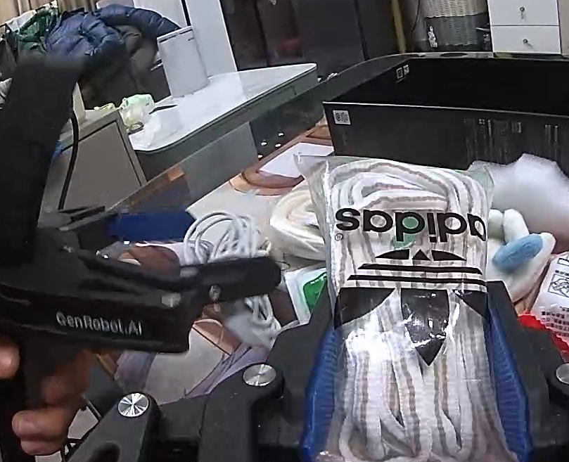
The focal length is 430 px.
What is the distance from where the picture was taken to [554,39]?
150.7 cm

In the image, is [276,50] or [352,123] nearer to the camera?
[352,123]

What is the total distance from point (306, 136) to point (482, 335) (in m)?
0.374

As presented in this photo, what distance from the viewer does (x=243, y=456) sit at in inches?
2.49

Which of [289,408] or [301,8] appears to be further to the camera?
[301,8]

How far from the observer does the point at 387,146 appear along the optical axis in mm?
263

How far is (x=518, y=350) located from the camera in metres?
0.078

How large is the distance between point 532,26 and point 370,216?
6.544 feet

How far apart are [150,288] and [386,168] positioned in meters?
0.098

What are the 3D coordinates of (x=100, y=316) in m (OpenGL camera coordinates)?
(-0.068, -0.031, -0.144)

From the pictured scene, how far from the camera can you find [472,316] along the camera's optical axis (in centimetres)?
9.9

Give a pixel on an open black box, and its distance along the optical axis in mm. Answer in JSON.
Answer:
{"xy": [464, 117], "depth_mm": 213}

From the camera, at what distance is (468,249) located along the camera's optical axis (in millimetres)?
112

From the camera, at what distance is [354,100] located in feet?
0.979

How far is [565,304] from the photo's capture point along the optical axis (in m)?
0.144

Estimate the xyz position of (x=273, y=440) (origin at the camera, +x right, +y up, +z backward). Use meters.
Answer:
(-0.004, -0.037, -0.072)

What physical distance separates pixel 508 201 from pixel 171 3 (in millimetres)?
3808

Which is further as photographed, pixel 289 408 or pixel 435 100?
pixel 435 100
